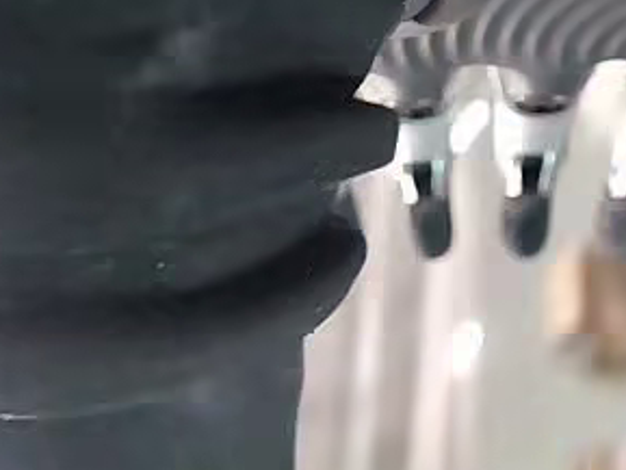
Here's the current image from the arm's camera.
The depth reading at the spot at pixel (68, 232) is 52 millimetres.
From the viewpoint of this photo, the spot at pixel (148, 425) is 63 millimetres away.
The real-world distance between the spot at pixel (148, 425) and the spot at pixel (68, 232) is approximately 21 millimetres.
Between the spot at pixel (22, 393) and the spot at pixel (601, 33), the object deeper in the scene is the spot at pixel (601, 33).
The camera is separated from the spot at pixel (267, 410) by 70 millimetres.
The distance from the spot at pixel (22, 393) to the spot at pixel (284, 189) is 26 millimetres.
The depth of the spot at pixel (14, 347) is 55 millimetres.
